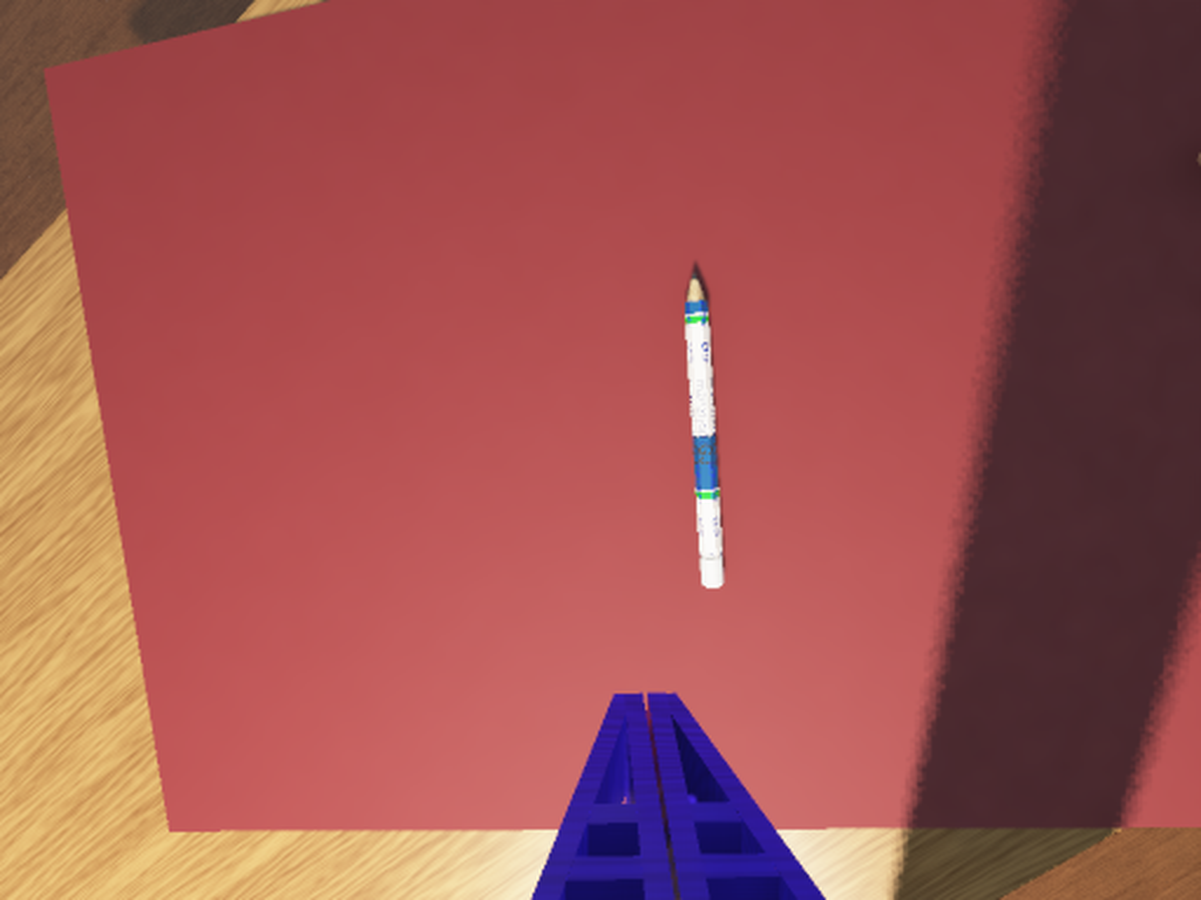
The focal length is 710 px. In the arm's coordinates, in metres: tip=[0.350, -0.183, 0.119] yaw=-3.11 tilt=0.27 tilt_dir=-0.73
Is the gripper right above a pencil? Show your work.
Pencil: at (704, 434)
Going straight down, the gripper lands at: (693, 522)
Gap right in the picture ≈ 0.004 m
Gap up in the picture ≈ 0.039 m
Picture right, in the arm's axes = (cos(yaw), sin(yaw)) = (cos(-3.11), sin(-3.11)) = (-1.000, -0.032)
Picture up, in the arm's axes = (-sin(yaw), cos(yaw)) = (0.032, -1.000)
Move = gap right · picture right + gap up · picture up = 0.004 · (-1.000, -0.032) + 0.039 · (0.032, -1.000) = (-0.003, -0.039) m
Target = tip + move = (0.350, -0.183) + (-0.003, -0.039) = (0.347, -0.222) m
Distance to move = √((-0.003)² + (-0.039)²) = 0.039 m
Lined up (within 0.02 m)? 0.039 ≥ 0.02, so no
